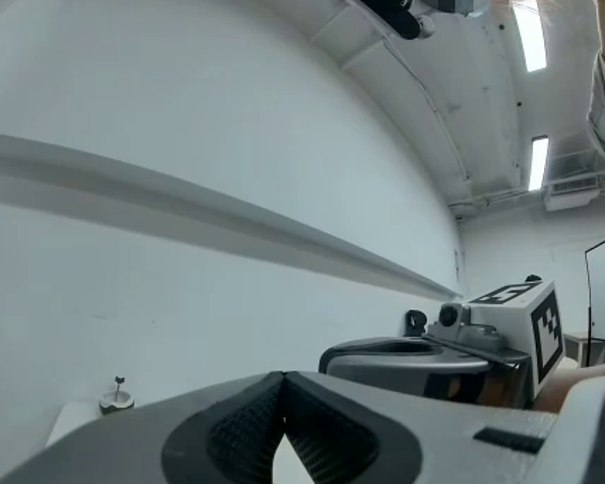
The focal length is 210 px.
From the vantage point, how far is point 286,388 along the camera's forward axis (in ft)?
0.299

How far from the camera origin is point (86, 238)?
1.602ft

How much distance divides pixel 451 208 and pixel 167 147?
15.613ft

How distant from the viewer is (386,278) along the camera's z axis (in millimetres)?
1709

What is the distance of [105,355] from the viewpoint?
448mm

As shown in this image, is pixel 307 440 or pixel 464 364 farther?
pixel 464 364

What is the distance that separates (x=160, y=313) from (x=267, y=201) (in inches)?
22.45

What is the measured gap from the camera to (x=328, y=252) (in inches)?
49.66

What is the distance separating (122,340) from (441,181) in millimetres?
4180

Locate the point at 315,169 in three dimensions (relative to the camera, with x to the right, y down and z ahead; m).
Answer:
(0.071, -0.375, 1.086)

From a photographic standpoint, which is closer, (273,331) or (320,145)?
(273,331)

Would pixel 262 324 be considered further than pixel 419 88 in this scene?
No

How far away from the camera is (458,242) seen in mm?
3951

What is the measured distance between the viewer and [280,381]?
9.1 cm

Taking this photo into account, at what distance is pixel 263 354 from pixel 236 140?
895 millimetres

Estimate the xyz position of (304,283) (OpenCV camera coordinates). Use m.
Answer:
(0.013, 0.214, 1.081)

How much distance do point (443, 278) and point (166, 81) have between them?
10.539 ft

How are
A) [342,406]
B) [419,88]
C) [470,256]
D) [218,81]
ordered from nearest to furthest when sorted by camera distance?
1. [342,406]
2. [218,81]
3. [419,88]
4. [470,256]

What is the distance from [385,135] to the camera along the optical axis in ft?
6.559

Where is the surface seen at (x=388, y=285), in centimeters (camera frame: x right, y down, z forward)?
(71.6, 34.8, 170.9)

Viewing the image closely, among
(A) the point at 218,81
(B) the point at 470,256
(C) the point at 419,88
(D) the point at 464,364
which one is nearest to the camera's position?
(D) the point at 464,364

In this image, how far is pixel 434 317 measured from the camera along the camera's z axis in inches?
100.75

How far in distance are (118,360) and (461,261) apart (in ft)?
16.749
